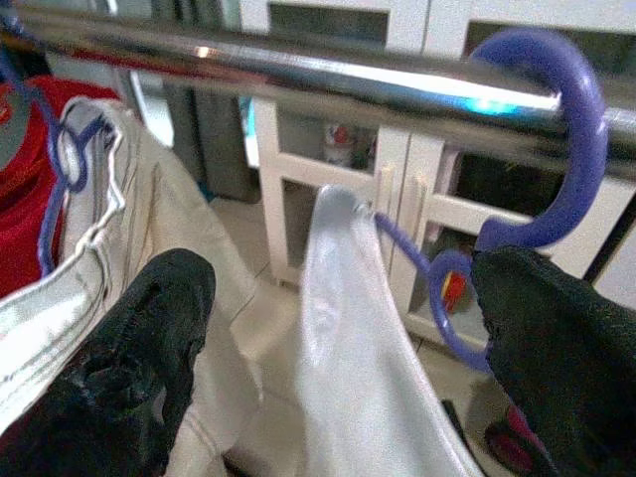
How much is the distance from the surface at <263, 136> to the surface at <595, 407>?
I'd say 0.873 m.

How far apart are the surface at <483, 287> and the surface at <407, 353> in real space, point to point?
Roughly 0.094 m.

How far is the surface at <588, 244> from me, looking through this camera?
Roughly 0.655 m from the viewpoint.

